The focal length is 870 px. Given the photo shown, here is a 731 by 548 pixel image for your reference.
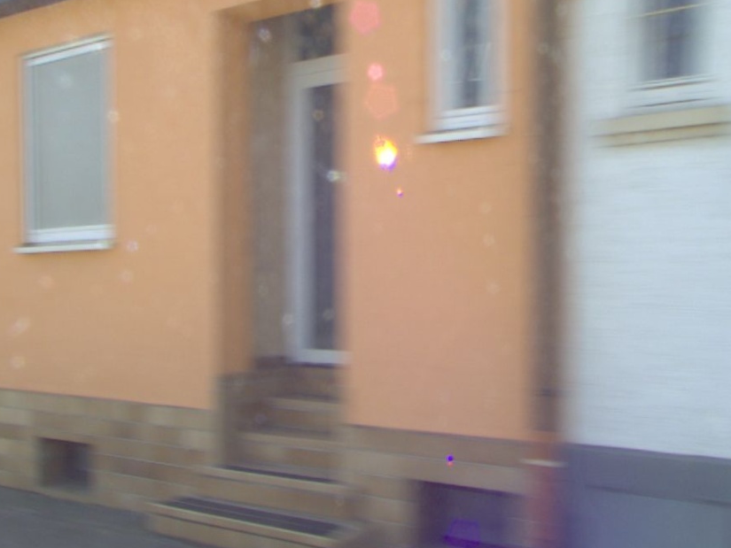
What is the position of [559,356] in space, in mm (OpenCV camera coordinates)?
(955, 388, 4206)

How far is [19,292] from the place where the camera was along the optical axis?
22.6ft

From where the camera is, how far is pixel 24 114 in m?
6.88

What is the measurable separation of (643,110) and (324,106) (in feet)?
9.27

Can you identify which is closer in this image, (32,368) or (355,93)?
(355,93)

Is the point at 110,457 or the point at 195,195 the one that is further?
the point at 110,457

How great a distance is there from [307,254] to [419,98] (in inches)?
73.3

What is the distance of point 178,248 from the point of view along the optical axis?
5835 millimetres

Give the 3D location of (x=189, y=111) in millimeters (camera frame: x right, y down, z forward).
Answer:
(-1126, -1002, 5735)

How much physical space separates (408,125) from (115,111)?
96.8 inches

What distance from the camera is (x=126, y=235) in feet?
20.1

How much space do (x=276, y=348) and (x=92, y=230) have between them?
5.19 ft

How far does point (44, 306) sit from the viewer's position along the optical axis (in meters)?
6.67

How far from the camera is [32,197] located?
686 cm

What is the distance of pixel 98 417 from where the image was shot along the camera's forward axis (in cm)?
624

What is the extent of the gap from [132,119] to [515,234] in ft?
9.91

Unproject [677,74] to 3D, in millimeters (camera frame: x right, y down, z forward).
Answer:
(1454, -893, 4014)

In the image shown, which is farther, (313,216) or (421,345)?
(313,216)

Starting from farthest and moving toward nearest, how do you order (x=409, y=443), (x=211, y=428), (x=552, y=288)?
(x=211, y=428) → (x=409, y=443) → (x=552, y=288)

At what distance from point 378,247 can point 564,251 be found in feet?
3.68

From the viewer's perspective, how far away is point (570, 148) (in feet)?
13.7

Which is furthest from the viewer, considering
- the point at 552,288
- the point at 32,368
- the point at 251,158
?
the point at 32,368

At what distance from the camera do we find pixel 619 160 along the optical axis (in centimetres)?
411
